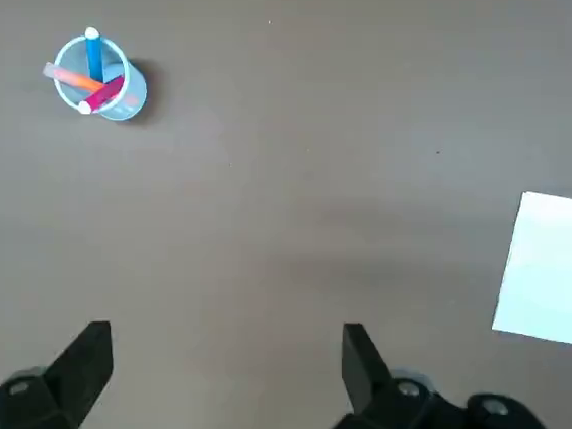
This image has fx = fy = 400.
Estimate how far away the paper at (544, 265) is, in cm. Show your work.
Real size ≈ 20.8 cm
Opposite edges: (532, 334), (557, 197)
Size in pixels = √((557 - 532)² + (334 - 197)²) = 139 px
Distance = focal length × real size / size in pixels = 400 × 20.8 / 139 = 59.9 cm
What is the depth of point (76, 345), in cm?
12.0
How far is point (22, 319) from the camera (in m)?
0.59
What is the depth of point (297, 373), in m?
0.60
